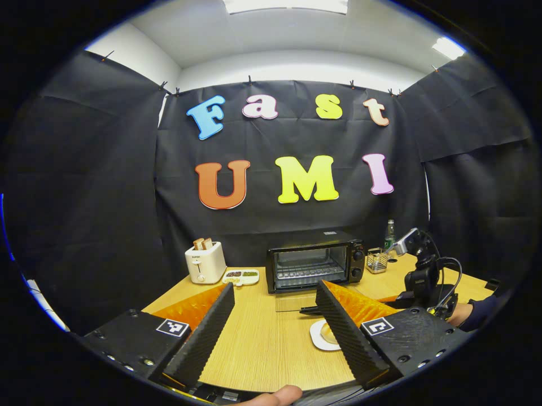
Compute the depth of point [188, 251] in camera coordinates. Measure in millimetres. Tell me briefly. 609 mm, roughly.
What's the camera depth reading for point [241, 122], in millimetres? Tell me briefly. Close to 998 mm.
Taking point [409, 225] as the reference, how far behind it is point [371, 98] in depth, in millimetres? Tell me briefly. by 187 mm
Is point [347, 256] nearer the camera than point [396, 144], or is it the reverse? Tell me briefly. Point [347, 256], by the look of it.
